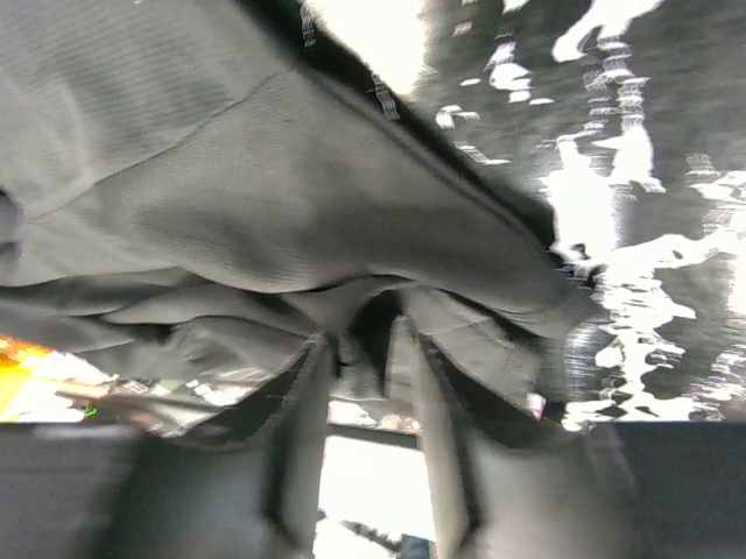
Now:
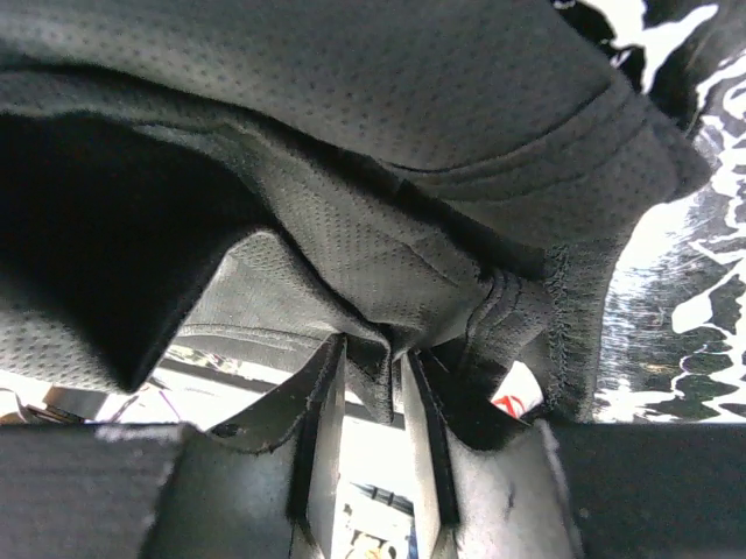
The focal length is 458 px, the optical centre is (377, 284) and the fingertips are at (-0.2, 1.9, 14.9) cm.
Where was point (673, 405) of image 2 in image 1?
[608, 410]
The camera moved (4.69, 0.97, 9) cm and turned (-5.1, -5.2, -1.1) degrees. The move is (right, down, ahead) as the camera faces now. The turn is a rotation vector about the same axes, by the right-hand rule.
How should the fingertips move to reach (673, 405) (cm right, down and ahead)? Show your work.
Same point in image 1: (608, 410)
Lens distortion: small
With the camera's turn undone = (608, 410) rotated by (5.1, 5.2, 1.1) degrees = (655, 377)
Shift in y = 377 - 405 = -28 px
Pixels from centre = 377 - 284 = 93 px
Depth = (focal length · move down - pixels from centre · move ahead) / shift = (458 · 0.97 - 93 · 9) / (-28) = (444.26 - 837) / (-28) = -392.74 / (-28) = 14.0 cm
Right of the camera ≈ 9.2 cm
Down from the camera ≈ 3.8 cm
Offset = (right, down, depth) - fingertips = (9.2, 3.8, 14.0) - (-0.2, 1.9, 14.9) = (9.4, 1.9, -0.9) cm
Would the fingertips close on that exact spot? no
